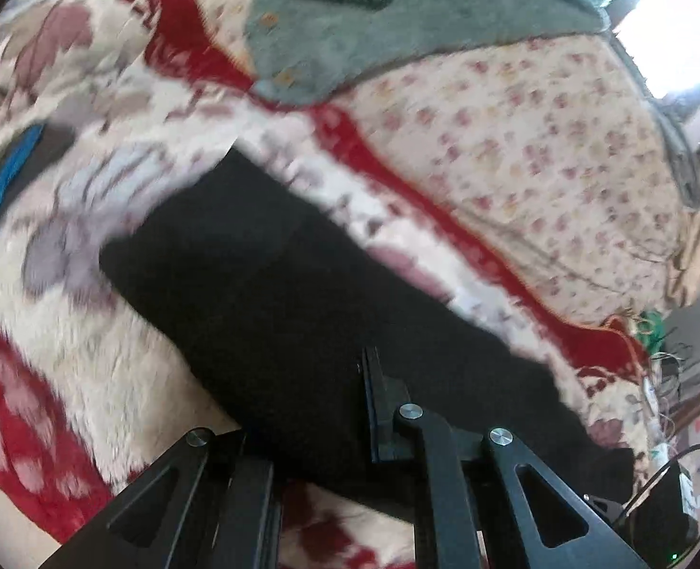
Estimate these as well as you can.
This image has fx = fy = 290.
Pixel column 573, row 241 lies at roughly 43.3 cm from the camera.
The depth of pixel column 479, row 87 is 34.9 cm.
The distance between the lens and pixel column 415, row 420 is 7.7 cm.
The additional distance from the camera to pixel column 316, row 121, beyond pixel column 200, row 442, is 20.3 cm.
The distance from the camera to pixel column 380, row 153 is 39.0 cm.
